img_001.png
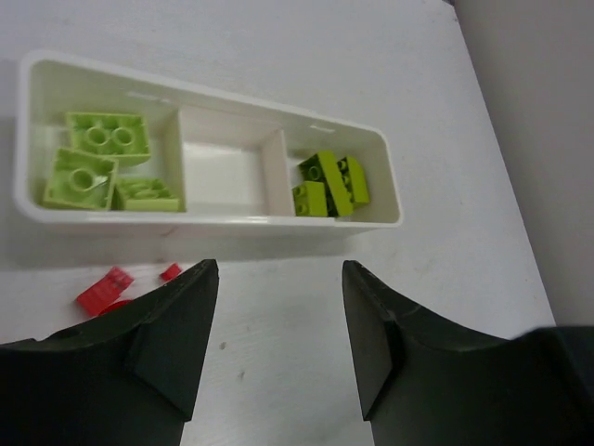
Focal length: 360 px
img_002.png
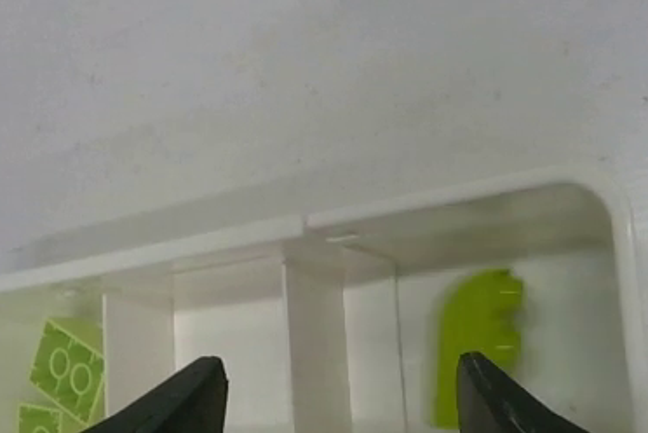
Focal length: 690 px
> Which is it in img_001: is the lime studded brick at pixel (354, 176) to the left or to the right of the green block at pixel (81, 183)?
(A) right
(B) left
(A) right
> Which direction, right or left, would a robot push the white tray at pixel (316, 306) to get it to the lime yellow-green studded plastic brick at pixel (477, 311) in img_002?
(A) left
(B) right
(B) right
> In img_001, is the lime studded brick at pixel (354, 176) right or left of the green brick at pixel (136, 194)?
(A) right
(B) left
(A) right
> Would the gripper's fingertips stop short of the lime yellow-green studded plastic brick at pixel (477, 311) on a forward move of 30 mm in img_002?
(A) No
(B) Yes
(B) Yes
